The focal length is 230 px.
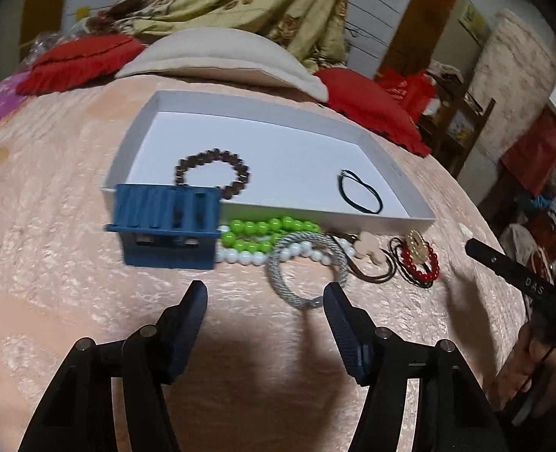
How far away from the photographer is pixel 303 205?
0.714 ft

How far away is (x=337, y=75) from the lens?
53.6 centimetres

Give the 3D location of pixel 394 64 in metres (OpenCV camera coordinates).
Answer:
(0.720, -0.973, 1.044)

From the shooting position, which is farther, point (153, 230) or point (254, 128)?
point (254, 128)

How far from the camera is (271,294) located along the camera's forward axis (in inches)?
5.84

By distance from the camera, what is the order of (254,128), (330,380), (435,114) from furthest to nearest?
(435,114) > (254,128) > (330,380)

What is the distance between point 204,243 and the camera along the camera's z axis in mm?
132

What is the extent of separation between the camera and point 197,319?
96mm

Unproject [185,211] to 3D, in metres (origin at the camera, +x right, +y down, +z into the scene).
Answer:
(-0.046, -0.008, 0.112)

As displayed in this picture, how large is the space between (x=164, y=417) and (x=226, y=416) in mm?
69

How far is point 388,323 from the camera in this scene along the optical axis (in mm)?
160

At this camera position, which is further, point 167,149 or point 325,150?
point 325,150

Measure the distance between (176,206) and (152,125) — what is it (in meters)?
0.195

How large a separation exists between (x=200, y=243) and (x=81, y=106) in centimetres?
29.7

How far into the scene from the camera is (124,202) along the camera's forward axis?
103 millimetres

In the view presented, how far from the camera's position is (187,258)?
0.445 feet

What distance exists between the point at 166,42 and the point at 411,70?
1376 mm
